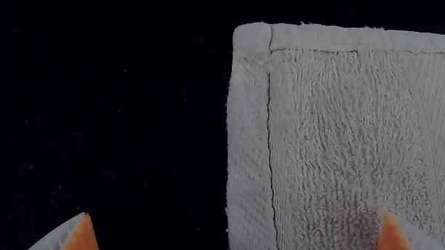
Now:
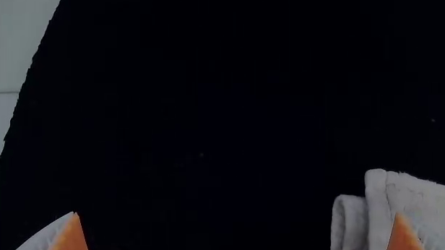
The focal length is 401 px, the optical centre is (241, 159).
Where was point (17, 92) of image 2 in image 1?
out of view
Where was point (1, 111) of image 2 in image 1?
out of view
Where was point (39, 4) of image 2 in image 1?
out of view
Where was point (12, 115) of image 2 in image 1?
out of view
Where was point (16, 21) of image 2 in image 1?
out of view
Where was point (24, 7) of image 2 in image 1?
out of view
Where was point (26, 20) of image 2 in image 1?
out of view
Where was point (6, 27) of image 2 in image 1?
out of view
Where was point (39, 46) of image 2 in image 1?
out of view
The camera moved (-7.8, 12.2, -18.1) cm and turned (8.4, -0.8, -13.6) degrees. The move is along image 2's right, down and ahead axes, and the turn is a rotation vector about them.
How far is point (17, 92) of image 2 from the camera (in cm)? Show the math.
In image 1: out of view, so can't triangulate
Depth ≈ 27.6 cm
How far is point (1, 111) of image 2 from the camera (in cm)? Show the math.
In image 1: out of view, so can't triangulate
Depth ≈ 26.8 cm
